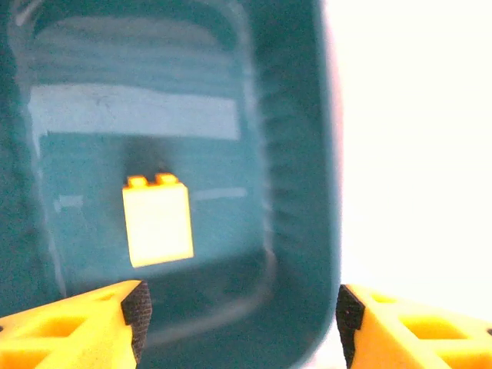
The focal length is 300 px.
the dark teal tub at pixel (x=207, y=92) in-plane gripper correction: left 0.9 inches, then up 1.6 inches
end effector advance needed to reach the dark teal tub: 5.1 inches
